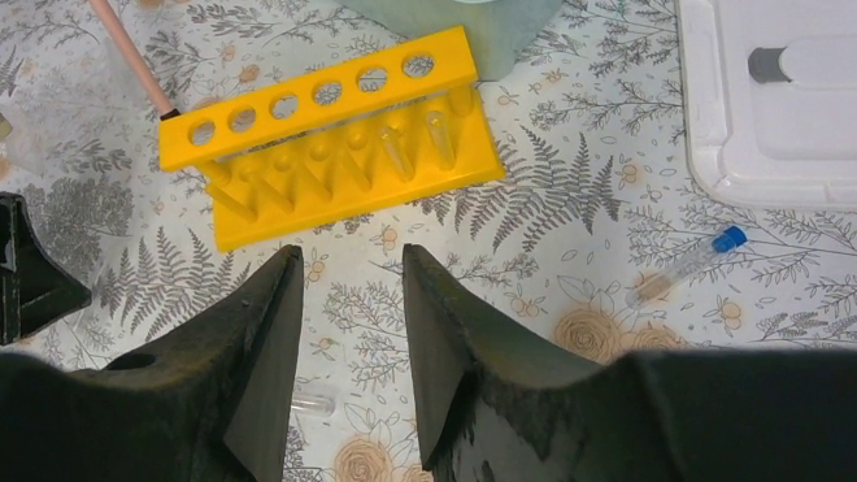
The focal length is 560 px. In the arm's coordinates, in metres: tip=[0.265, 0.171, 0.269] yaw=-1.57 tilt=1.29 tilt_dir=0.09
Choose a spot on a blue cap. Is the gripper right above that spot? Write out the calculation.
Blue cap: at (732, 237)
Going straight down, the gripper lands at: (466, 359)
Error right in the image ≈ 0.174 m
Error up in the image ≈ 0.069 m
Image right, in the arm's axes = (cos(yaw), sin(yaw)) = (cos(-1.57), sin(-1.57)) = (0.001, -1.000)
Image up, in the arm's axes = (-sin(yaw), cos(yaw)) = (1.000, 0.001)
Move = error right * image right + error up * image up = 0.174 * (0.001, -1.000) + 0.069 * (1.000, 0.001) = (0.069, -0.174) m
Goal = tip + move = (0.265, 0.171) + (0.069, -0.174) = (0.334, -0.003) m
Distance to move = sqrt(0.069^2 + (-0.174)^2) = 0.187 m
Lined up (within 0.02 m)? 0.187 >= 0.02, so no
